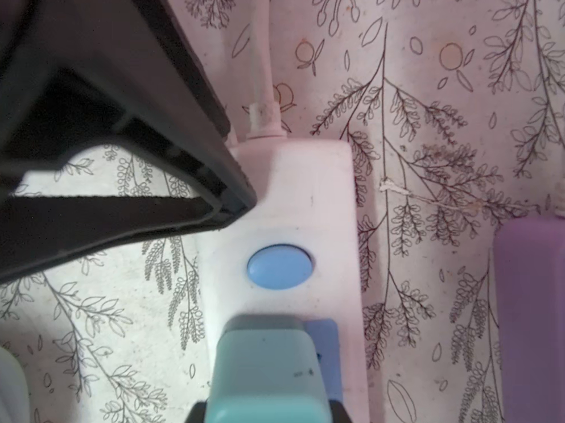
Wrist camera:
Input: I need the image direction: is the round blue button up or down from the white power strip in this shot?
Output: down
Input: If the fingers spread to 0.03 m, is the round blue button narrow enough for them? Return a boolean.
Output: true
